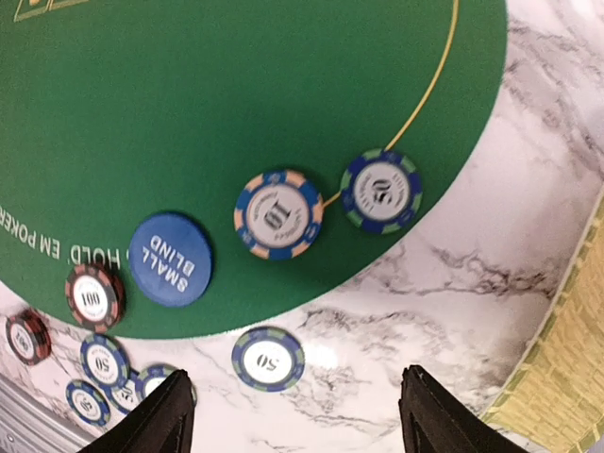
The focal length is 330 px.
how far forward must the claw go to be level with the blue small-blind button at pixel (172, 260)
7.2 cm

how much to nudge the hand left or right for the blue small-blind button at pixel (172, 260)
left: 6.3 cm

